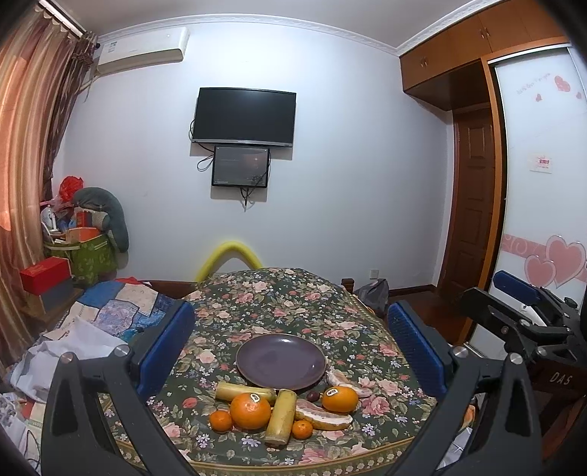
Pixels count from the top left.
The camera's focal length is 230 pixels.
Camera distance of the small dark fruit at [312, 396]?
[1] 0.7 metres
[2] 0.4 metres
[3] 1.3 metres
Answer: [2]
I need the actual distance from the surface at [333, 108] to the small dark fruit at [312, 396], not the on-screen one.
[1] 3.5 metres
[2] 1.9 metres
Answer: [2]
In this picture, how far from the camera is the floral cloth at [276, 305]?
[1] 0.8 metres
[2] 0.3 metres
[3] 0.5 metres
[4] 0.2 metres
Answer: [1]
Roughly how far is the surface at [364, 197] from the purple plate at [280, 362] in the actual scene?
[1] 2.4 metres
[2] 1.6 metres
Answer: [2]
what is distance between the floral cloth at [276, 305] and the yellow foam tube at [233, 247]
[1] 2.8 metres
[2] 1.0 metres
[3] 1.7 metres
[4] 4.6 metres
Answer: [2]
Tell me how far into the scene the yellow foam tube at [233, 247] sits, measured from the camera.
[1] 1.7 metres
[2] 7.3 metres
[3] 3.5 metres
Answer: [1]
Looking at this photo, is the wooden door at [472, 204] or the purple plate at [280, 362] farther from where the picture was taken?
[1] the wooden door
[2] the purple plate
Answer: [1]
